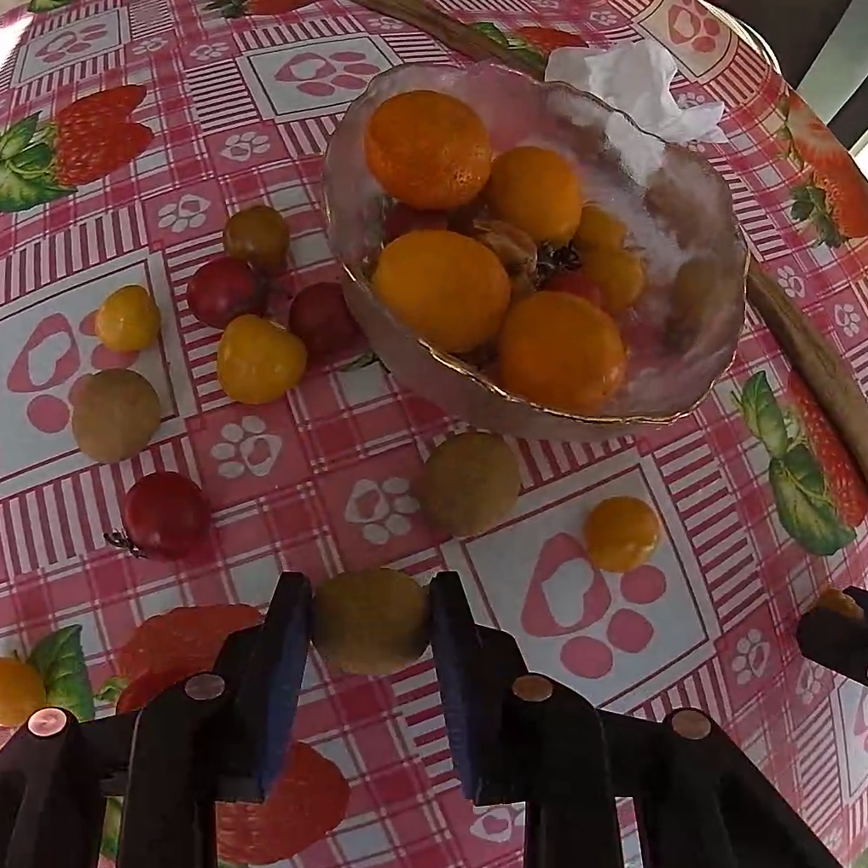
To line the round tan-brown fruit at x=116, y=414 up vertically with the yellow tomato at x=263, y=361 in the picture, must the round tan-brown fruit at x=116, y=414 slide to the right? Answer: Yes.
Filling the blank in 'the round tan-brown fruit at x=116, y=414 is to the ___ of the yellow tomato at x=263, y=361', which word makes it false, right or left? Answer: Right.
